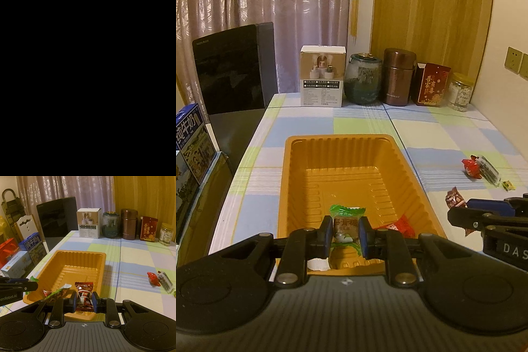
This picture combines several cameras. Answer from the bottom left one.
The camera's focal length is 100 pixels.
**Is point (79,284) more than 3 inches from where the picture was taken? Yes or no?**
yes

**How far does the camera sit from the tablecloth seen at (136,257)? Answer in inches. Roughly is fine.**
about 18 inches

**Am I right that the brown candy seen at (84,295) is closer to the camera than the long green packet seen at (57,293), or not? Yes or no?**
yes

**How distant is the long green packet seen at (57,293) from the tablecloth seen at (136,257)? Answer in inches. Roughly is fine.**
about 15 inches

**Need to know if point (160,323) is further from the camera than point (153,283). Yes or no?**
no

**How far does point (18,230) lie from the point of view of this shot? Answer in inches. Roughly is fine.**
about 42 inches

